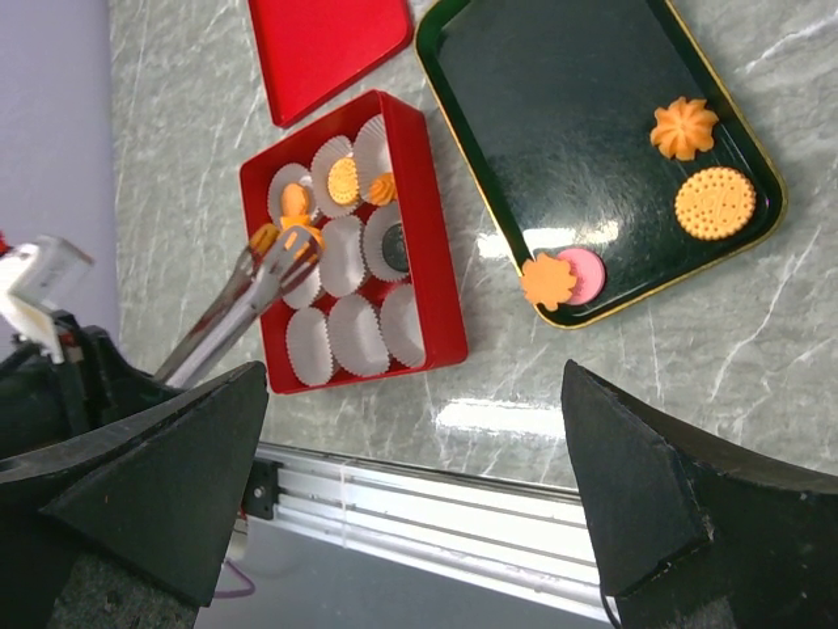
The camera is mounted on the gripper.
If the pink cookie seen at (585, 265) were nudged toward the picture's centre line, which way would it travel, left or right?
Left.
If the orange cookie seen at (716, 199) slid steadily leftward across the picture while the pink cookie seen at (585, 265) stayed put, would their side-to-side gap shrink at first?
Yes.
